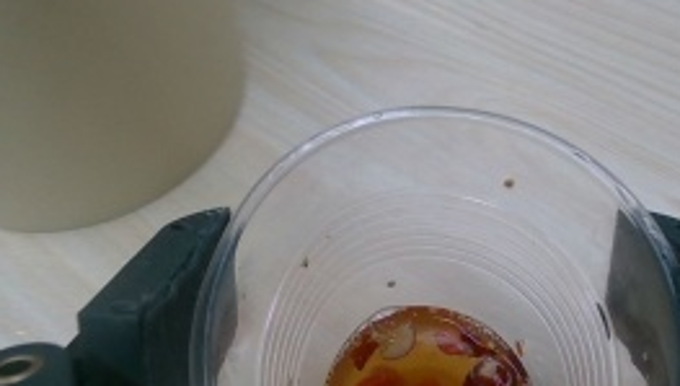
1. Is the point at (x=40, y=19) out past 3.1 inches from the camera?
Yep
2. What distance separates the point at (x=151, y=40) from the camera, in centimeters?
17.4 centimeters
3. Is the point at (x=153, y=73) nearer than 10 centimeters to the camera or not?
Nope
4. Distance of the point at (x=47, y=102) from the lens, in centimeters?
16.2 centimeters
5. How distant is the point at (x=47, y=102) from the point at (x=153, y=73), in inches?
1.3 inches
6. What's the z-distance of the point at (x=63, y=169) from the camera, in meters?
0.184 meters
